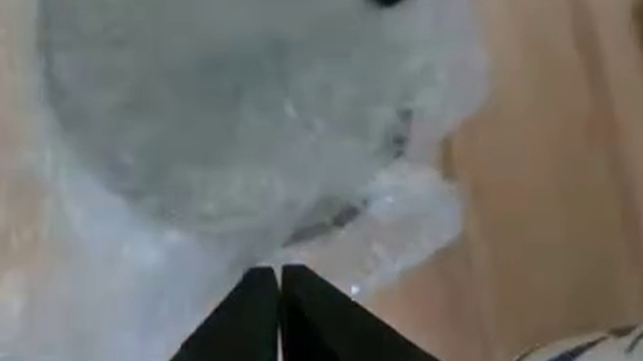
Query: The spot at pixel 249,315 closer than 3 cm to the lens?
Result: No
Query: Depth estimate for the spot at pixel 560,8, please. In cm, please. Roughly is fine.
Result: 34 cm.
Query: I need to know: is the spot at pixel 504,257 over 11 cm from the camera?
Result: Yes
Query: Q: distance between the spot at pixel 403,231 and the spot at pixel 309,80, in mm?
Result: The distance is about 71 mm.
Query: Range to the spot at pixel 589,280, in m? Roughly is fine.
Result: Estimated at 0.30 m.
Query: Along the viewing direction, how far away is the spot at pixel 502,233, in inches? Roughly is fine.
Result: Roughly 11 in.
